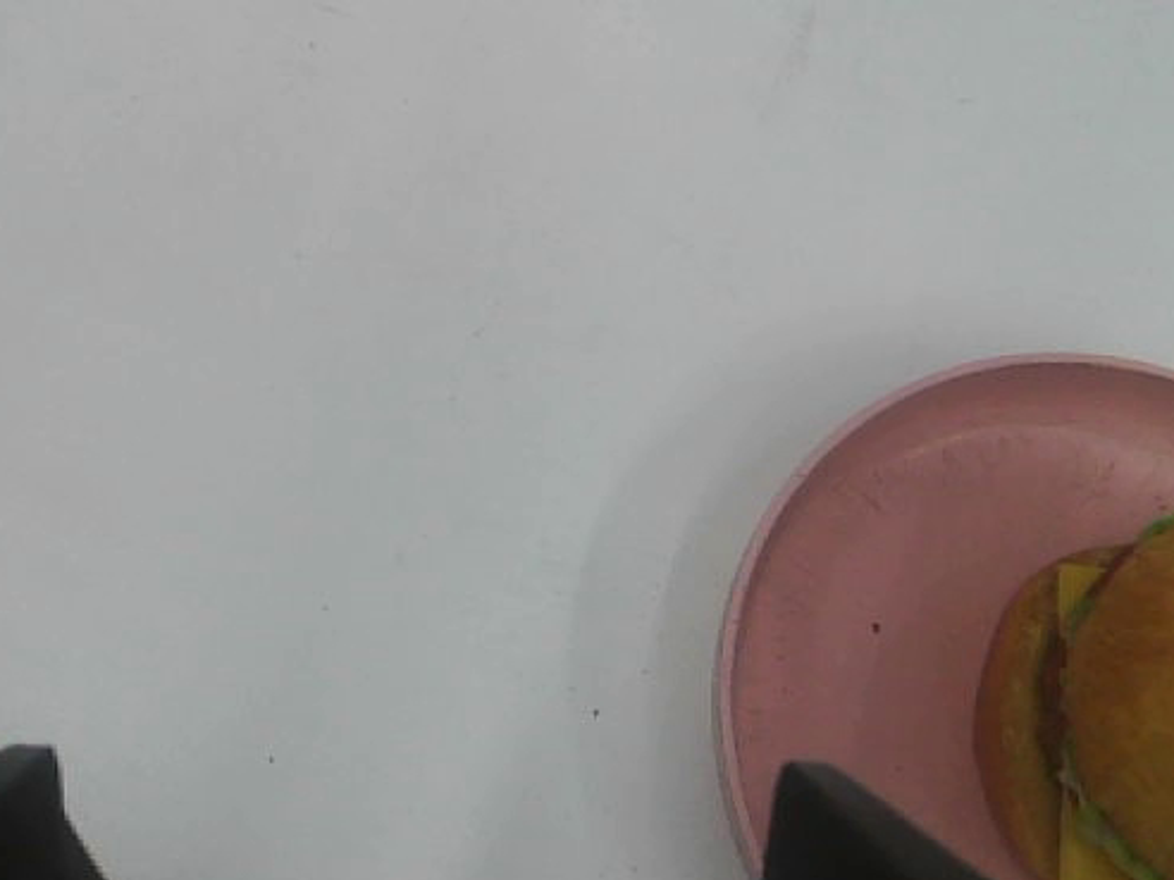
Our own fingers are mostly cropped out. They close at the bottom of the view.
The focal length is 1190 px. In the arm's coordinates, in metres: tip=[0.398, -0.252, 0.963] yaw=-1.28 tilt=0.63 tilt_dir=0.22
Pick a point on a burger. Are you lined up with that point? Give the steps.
Burger: at (1108, 728)
Spot straight below the gripper: (370, 849)
Gap right in the picture ≈ 0.156 m
Gap up in the picture ≈ 0.025 m
Picture right, in the arm's axes = (cos(yaw), sin(yaw)) = (cos(-1.28), sin(-1.28)) = (0.287, -0.958)
Picture up, in the arm's axes = (-sin(yaw), cos(yaw)) = (0.958, 0.287)
Move = gap right · picture right + gap up · picture up = 0.156 · (0.287, -0.958) + 0.025 · (0.958, 0.287) = (0.069, -0.142) m
New position = tip + move = (0.398, -0.252) + (0.069, -0.142) = (0.467, -0.394) m
Length of the move = √(0.069² + (-0.142)²) = 0.158 m
Lined up (within 0.02 m)? 0.158 ≥ 0.02, so no
